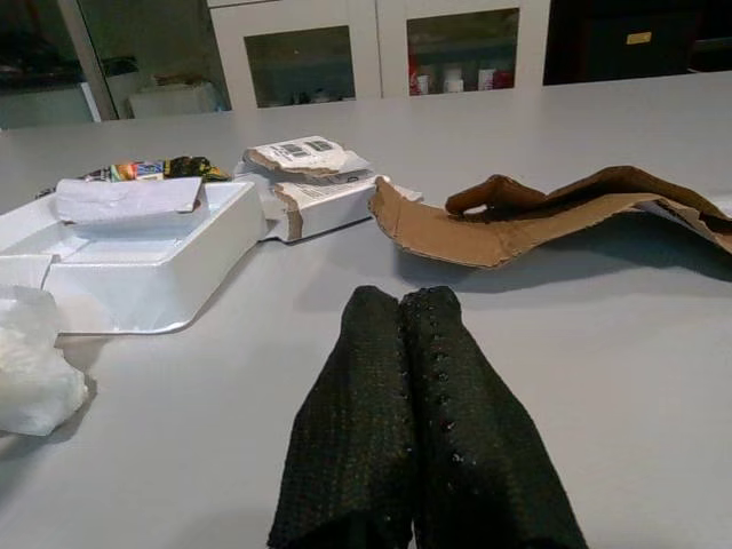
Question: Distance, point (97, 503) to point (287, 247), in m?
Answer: 0.165 metres

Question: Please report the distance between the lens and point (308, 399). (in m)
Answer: 0.070 metres

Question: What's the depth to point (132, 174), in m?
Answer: 0.343 metres

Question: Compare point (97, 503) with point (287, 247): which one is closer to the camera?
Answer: point (97, 503)

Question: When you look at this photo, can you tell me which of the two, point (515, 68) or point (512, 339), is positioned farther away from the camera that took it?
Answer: point (515, 68)

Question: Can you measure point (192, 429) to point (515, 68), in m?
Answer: 1.059 metres

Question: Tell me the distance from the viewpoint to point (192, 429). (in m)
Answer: 0.157 metres

